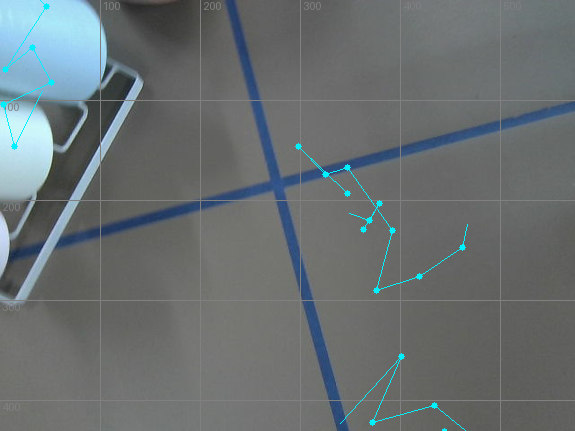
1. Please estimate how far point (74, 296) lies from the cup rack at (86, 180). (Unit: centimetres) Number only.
10.4
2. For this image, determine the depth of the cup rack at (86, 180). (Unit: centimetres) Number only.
38.0
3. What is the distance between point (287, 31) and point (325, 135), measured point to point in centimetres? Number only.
10.9
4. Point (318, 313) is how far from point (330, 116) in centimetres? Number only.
18.2
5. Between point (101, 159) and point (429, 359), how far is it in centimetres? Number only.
34.4
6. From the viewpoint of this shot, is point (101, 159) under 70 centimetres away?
yes
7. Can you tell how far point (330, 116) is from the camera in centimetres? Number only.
39.2
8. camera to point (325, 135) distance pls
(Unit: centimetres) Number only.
39.0
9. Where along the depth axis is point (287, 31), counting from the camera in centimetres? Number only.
40.2
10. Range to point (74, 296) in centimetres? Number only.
36.9
